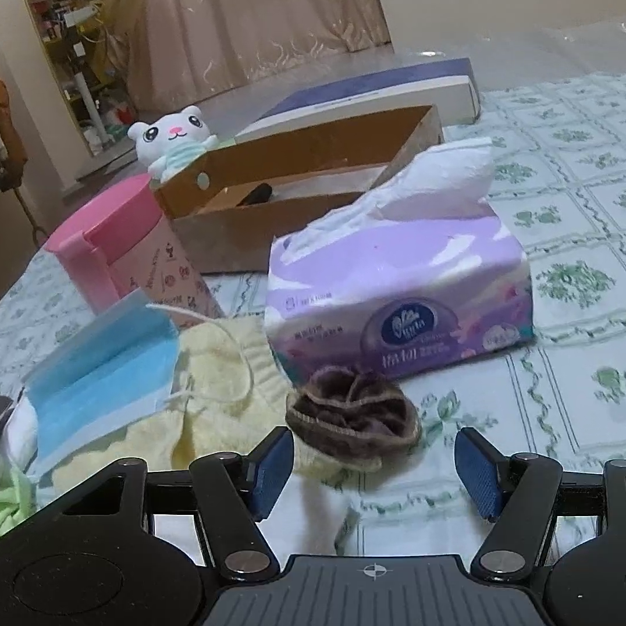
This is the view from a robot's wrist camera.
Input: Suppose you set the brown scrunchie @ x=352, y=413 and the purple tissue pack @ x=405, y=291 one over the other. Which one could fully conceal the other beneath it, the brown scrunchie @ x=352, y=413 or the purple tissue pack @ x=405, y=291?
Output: The purple tissue pack
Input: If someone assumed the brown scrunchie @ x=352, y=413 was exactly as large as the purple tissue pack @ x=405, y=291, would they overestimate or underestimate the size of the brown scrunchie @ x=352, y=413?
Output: Overestimate
